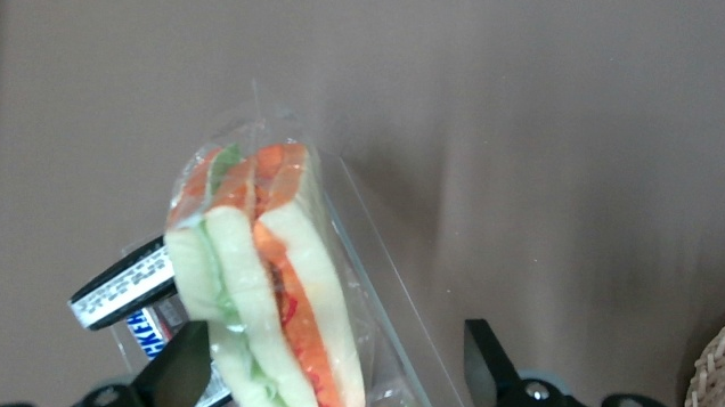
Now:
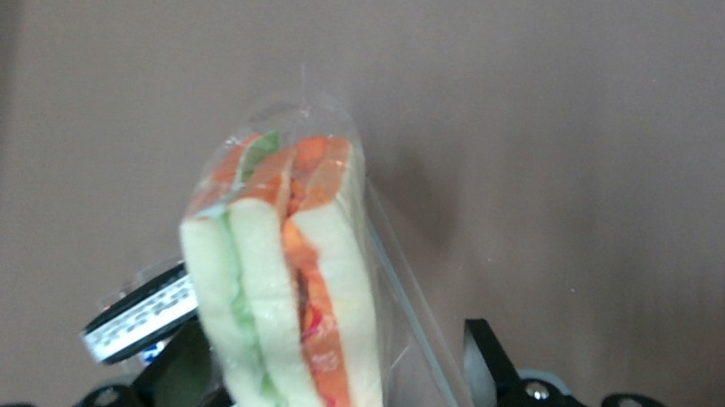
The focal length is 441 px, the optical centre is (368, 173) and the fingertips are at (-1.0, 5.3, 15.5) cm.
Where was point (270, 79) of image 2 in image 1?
[246, 72]
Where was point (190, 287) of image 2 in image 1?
[166, 260]
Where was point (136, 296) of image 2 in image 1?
[117, 268]
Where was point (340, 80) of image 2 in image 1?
[314, 73]
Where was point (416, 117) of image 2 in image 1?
[388, 106]
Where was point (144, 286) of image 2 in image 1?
[124, 259]
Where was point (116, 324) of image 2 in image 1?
[100, 293]
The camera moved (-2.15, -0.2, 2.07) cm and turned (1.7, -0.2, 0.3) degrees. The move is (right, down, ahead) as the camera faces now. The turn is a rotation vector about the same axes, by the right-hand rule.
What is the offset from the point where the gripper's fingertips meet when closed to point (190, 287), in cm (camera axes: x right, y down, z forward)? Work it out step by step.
In image 1: (166, 260)
Lens distortion: small
Without the rotation = (166, 260) rotated by (-1.7, 0.2, -0.3) degrees = (167, 275)
Parallax in x = 167 - 190 = -23 px
Pixels from centre = 167 - 368 = -201 px
Depth = (focal length * move right - pixels from centre * move ahead) / parallax = (441 * (-2.15) - (-201) * 2.07) / (-23) = (-948.15 - (-416.07)) / (-23) = -532.08 / (-23) = 23.1 cm
Right of the camera = (x - centre x) * depth / focal length = (190 - 368) * 23.1 / 441 = -9.3 cm
Down from the camera = (y - centre y) * depth / focal length = (287 - 173) * 23.1 / 441 = 6.0 cm
From the fingertips = (right, down, depth) - fingertips = (-9.3, 6.0, 23.1) - (-1.0, 5.3, 15.5) = (-8.3, 0.7, 7.6) cm
Between the fingers? no
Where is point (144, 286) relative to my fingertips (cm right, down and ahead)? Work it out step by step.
In image 1: (124, 259)
Lens distortion: small
Without the rotation = (124, 259) rotated by (-1.7, 0.2, -0.3) degrees = (125, 274)
Parallax in x = 125 - 144 = -19 px
Pixels from centre = 125 - 368 = -243 px
Depth = (focal length * move right - pixels from centre * move ahead) / parallax = (441 * (-2.15) - (-243) * 2.07) / (-19) = (-948.15 - (-503.01)) / (-19) = -445.14 / (-19) = 23.4 cm
Right of the camera: about -12.0 cm
Down from the camera: about 6.1 cm
From the fingertips = (right, down, depth) - fingertips = (-12.0, 6.1, 23.4) - (-1.0, 5.3, 15.5) = (-11.0, 0.8, 7.9) cm
Between the fingers? no
